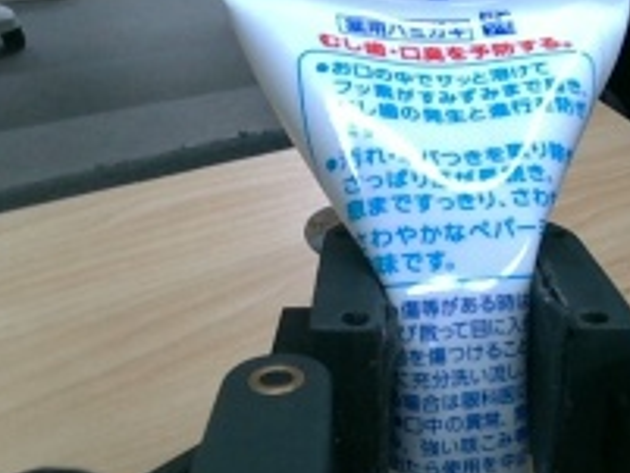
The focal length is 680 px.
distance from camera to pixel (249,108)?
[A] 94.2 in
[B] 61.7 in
B
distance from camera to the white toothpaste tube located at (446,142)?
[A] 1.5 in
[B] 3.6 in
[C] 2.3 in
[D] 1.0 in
B
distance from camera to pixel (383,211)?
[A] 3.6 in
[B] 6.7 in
A
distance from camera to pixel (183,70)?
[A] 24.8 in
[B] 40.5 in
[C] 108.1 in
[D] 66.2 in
D
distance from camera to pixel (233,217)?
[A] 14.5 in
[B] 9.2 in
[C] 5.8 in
A
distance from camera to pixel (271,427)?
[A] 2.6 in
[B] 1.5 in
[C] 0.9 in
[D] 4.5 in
A
